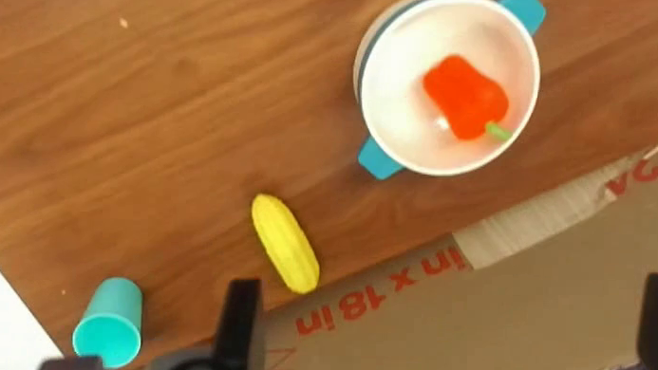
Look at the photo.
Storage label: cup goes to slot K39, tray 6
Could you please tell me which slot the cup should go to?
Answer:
The cup should go to slot K39.
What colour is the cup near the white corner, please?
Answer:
Teal
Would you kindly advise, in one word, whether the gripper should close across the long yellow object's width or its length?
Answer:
Width
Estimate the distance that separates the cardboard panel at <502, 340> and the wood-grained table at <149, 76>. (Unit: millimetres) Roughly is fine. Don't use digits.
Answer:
Three hundred nineteen millimetres
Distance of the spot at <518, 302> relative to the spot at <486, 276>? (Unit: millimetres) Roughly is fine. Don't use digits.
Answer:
Thirty-nine millimetres
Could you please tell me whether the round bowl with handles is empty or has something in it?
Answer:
The bowl has an object in it.
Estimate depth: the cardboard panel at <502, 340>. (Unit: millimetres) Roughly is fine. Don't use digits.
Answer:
Four hundred ninety-six millimetres
